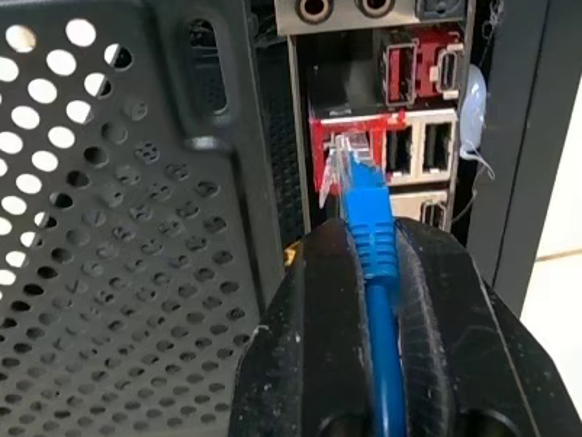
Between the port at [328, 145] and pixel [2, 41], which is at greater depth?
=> That would be the port at [328, 145].
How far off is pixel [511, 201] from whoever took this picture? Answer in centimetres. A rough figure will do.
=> Somewhere near 15 cm.
